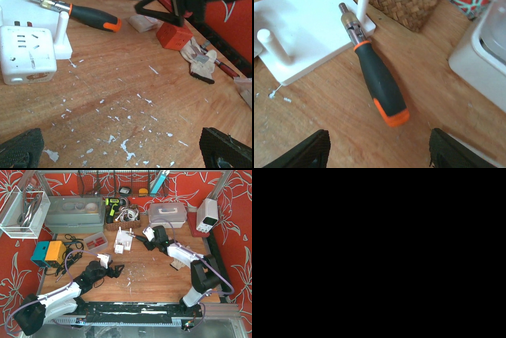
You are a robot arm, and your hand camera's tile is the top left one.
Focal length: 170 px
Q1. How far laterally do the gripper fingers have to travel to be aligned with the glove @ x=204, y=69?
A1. 22.3 cm to the right

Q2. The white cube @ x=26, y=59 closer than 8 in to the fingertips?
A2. yes

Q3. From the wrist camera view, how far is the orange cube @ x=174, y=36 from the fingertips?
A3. approx. 36.5 cm

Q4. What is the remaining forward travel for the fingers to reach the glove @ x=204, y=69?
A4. approx. 33.6 cm

